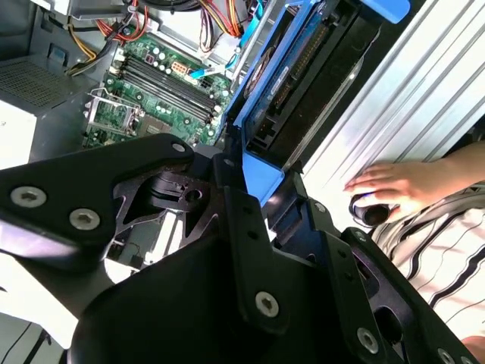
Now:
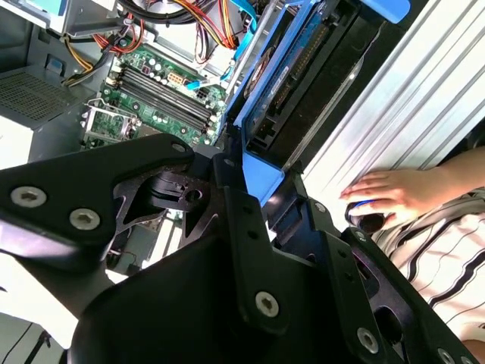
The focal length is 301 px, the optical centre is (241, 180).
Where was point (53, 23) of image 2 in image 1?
[57, 5]
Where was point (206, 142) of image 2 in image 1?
[210, 133]
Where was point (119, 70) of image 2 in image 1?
[122, 58]
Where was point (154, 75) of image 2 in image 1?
[158, 64]
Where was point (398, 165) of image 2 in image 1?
[403, 157]
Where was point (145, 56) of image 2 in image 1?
[148, 45]
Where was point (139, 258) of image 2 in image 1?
[142, 249]
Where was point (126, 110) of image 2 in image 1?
[129, 100]
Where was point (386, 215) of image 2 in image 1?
[390, 207]
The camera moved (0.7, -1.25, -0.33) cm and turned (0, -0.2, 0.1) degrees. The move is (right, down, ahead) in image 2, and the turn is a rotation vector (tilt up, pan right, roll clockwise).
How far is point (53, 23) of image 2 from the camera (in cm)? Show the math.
In image 1: (57, 5)
Lens distortion: small
Without the rotation = (57, 5) rotated by (0, 0.2, -0.1) degrees = (58, 6)
Parallax in y = 6 - 23 = -17 px
Pixels from centre = 6 - 180 = -174 px
Depth = (focal length × move down - pixels from centre × move ahead) / parallax = (301 × (-1.25) - (-174) × (-0.33)) / (-17) = (-376.25 - 57.42) / (-17) = -433.67 / (-17) = 25.5 cm
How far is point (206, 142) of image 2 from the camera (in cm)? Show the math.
In image 1: (210, 133)
Lens distortion: small
Without the rotation = (210, 133) rotated by (0, 0.2, -0.1) degrees = (211, 133)
Parallax in y = 133 - 142 = -9 px, too small to triangulate
Depth ≈ 45.3 cm
